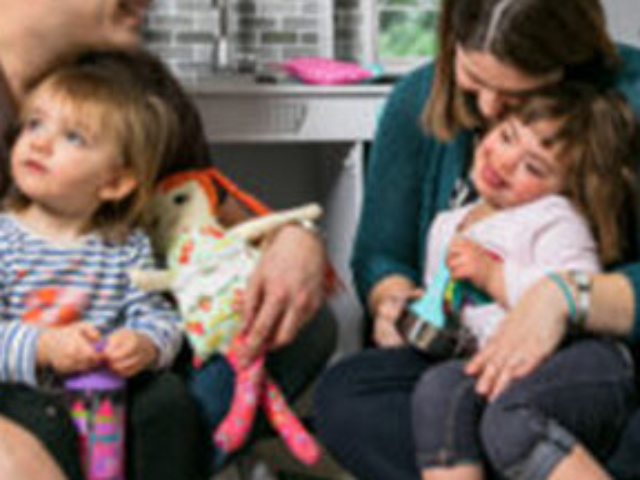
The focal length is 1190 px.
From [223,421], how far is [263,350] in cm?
12

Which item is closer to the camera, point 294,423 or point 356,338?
point 294,423

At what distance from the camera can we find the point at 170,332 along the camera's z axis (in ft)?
5.66

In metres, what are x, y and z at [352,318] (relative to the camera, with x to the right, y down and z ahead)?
(0.07, 0.17, 2.58)

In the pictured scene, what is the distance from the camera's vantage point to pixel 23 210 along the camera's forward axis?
1728mm

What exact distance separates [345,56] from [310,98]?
54 centimetres

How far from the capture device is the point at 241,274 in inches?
69.7

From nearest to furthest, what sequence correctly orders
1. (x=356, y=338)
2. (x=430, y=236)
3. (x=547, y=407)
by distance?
1. (x=547, y=407)
2. (x=430, y=236)
3. (x=356, y=338)

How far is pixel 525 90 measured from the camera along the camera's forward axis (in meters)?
1.71

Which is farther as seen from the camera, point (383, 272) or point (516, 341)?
point (383, 272)

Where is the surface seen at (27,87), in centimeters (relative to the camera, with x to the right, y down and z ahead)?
(-43, -23, 177)

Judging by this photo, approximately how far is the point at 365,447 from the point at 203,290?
34 cm

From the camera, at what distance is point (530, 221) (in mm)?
1711

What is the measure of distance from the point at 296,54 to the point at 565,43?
1.22 m

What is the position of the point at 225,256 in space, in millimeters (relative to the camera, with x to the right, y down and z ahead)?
(-140, 24, 1785)

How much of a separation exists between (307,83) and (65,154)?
816 millimetres

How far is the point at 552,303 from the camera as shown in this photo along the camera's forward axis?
1.63m

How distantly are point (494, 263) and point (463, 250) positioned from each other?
0.16 feet

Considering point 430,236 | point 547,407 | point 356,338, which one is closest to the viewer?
point 547,407

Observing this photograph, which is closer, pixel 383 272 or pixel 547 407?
pixel 547 407

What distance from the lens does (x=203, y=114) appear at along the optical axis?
2.31 metres

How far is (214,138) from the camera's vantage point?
91.1 inches

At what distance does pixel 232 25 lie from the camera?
2.76 m
